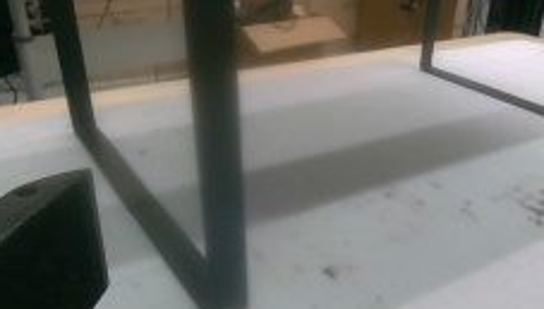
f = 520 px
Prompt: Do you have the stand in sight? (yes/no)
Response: yes

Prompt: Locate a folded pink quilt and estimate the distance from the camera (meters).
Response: I don't see a folded pink quilt.

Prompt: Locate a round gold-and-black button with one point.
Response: I don't see a round gold-and-black button.

